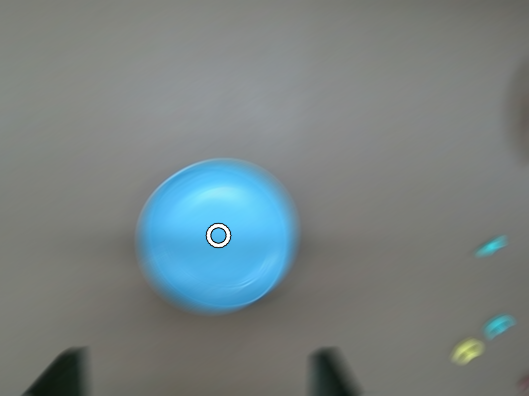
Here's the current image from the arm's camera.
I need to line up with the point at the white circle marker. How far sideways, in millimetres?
2 mm right
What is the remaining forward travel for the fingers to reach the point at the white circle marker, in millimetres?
About 359 mm
